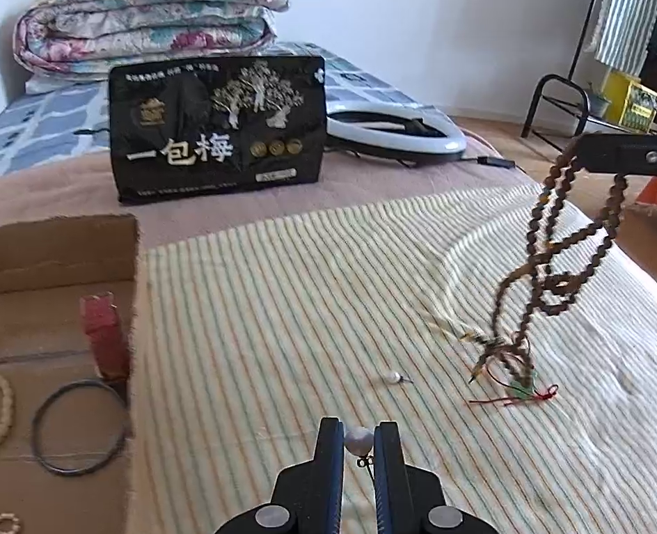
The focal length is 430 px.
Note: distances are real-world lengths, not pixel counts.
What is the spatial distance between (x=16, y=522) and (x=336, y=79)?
109.8 cm

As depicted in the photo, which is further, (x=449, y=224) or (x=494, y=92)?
(x=494, y=92)

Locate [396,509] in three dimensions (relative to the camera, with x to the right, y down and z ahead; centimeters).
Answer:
(1.4, 4.9, 7.7)

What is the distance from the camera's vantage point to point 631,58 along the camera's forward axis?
160.4 centimetres

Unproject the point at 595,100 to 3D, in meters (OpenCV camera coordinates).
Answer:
(1.280, -0.871, 1.710)

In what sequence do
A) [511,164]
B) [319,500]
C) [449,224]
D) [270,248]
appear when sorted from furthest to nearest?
[511,164], [449,224], [270,248], [319,500]

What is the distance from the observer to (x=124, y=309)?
0.984 ft

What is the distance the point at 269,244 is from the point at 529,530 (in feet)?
1.008

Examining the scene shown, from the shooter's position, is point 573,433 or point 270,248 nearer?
point 573,433

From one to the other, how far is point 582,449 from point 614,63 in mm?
2153

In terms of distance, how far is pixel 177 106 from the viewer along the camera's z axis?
40.5 centimetres

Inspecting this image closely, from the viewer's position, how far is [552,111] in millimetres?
2092

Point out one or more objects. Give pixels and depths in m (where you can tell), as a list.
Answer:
- shallow brown cardboard box (5, 330): 0.261 m
- striped bedspread (284, 317): 0.317 m
- small round pearl stud earring (358, 439): 0.115 m
- small red box (103, 330): 0.217 m
- thin black ring bangle (81, 429)

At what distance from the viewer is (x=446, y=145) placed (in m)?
0.578

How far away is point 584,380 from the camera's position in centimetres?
29.7

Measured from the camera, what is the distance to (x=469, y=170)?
59.7 cm

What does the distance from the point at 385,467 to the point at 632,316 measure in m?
0.423

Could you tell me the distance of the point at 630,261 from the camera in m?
0.472
